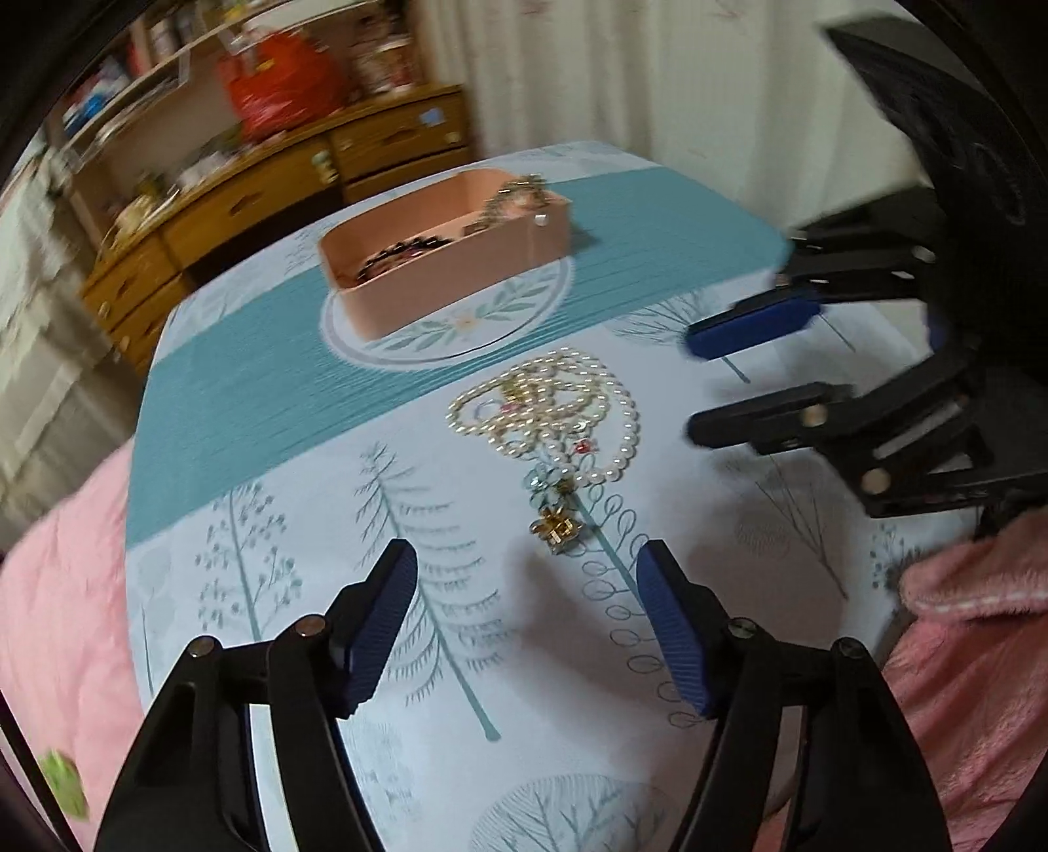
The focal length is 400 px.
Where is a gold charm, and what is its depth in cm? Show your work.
Location: (555, 525)
Opposite edges: (539, 512), (570, 541)
Span in the image = sqrt((570 - 539)**2 + (541 - 512)**2) = 42 px
Physical span ~ 1.8 cm
Distance from the camera = focal length * physical span / span in the image = 400 * 1.8 / 42 = 17.1 cm
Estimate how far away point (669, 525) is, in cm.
17.7
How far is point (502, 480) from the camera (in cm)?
19.7
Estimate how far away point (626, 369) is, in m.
0.227
